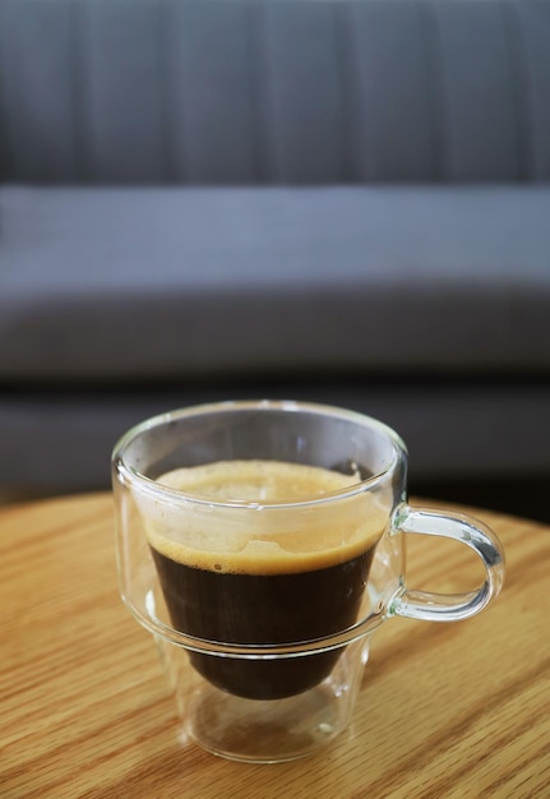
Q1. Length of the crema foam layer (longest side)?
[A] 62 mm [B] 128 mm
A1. A

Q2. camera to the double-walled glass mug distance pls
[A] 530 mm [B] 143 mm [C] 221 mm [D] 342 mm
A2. D

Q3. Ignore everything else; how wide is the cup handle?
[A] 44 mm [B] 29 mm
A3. B

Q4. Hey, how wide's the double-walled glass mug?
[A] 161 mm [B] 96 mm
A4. B

